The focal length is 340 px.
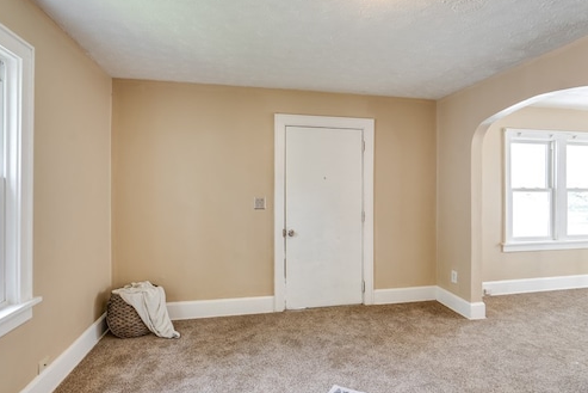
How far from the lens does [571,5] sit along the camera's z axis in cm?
176

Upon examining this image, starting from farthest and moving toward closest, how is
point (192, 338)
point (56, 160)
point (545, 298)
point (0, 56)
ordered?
1. point (545, 298)
2. point (192, 338)
3. point (56, 160)
4. point (0, 56)

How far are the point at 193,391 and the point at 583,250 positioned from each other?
4.93 m

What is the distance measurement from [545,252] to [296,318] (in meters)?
3.35

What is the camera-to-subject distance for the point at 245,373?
2.46 m

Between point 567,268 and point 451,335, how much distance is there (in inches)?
98.7

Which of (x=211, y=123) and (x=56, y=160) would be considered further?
(x=211, y=123)

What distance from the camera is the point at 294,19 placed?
2.08 metres

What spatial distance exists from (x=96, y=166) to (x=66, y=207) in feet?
2.09

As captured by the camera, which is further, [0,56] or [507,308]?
[507,308]

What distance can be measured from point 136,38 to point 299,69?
1288 mm

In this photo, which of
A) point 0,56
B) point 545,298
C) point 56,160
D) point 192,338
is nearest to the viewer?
point 0,56

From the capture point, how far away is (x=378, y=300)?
3837 mm

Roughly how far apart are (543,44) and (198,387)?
3390 millimetres

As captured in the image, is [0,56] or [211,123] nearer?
[0,56]

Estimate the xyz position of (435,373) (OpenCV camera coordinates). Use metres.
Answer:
(1.02, 1.26, 2.35)

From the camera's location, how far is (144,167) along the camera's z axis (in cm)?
349

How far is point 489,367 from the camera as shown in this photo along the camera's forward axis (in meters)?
2.41

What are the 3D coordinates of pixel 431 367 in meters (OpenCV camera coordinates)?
(1.02, 1.26, 2.43)

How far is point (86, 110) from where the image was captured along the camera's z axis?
2.82 meters

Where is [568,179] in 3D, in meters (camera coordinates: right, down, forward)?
(3.69, -0.22, 4.21)

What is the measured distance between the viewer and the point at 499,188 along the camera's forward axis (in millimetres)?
4041

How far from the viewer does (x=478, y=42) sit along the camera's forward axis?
7.51 feet
